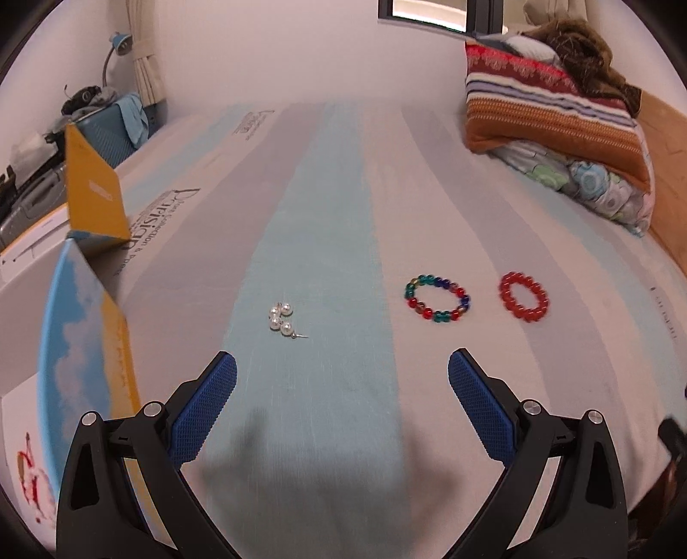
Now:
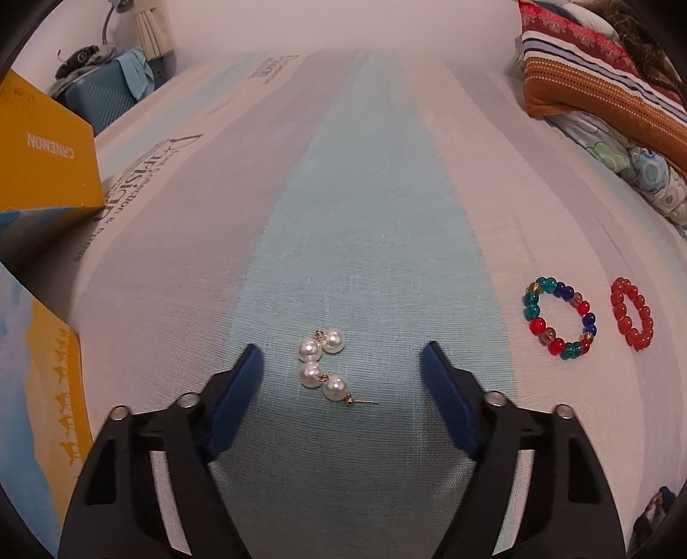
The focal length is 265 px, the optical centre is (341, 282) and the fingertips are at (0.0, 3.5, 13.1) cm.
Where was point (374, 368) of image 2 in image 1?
[307, 320]
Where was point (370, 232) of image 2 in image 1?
[313, 257]
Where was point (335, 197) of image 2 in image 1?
[295, 237]
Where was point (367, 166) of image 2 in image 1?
[319, 216]
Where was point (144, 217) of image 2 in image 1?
[168, 249]
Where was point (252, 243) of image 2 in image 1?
[245, 265]
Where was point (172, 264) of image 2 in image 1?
[194, 276]
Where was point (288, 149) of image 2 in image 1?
[266, 204]
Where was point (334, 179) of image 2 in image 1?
[295, 226]
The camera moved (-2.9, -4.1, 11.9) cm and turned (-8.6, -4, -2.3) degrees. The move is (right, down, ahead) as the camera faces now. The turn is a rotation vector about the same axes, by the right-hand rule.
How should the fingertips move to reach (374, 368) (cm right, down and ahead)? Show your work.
Same point in image 1: (307, 320)
Lens distortion: small
Corrected for the turn = (307, 320) rotated by (8.6, 4, 2.3) degrees = (325, 279)
Shift in y = 279 − 368 = -89 px
Pixels from centre = 279 − 282 = -3 px
Depth = (focal length × move down − pixels from centre × move ahead) / shift = (265 × (-4.1) − (-3) × 11.9) / (-89) = (-1086.5 − (-35.7)) / (-89) = -1050.8 / (-89) = 11.8 cm
Right of the camera ≈ 1.5 cm
Down from the camera ≈ 4.0 cm
Offset = (right, down, depth) − fingertips = (1.5, 4.0, 11.8) − (0.0, 3.5, 13.1) = (1.5, 0.5, -1.3) cm
Between the fingers? yes
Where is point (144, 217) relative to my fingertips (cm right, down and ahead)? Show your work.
Same point in image 1: (168, 249)
Lens distortion: too large to triangulate
Depth by eye ≈ 18.8 cm
Right of the camera ≈ -18.1 cm
Down from the camera ≈ -6.0 cm
Offset = (right, down, depth) − fingertips = (-18.1, -6.0, 18.8) − (0.0, 3.5, 13.1) = (-18.1, -9.5, 5.7) cm
Between the fingers? no
